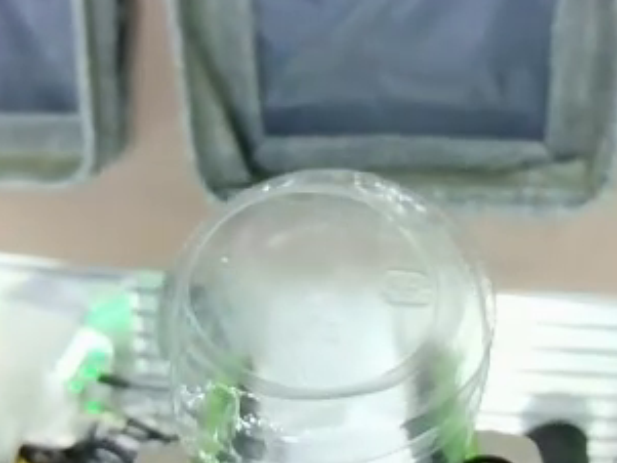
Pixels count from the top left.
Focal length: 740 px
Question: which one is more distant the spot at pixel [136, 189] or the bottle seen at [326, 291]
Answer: The more distant is the spot at pixel [136, 189].

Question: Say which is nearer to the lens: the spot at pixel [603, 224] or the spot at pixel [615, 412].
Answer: It looks like the spot at pixel [603, 224] is nearer.

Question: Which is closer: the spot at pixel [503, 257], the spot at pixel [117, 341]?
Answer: Should be the spot at pixel [503, 257].

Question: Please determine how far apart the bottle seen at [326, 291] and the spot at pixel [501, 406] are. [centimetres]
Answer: The distance is about 75.5 cm.

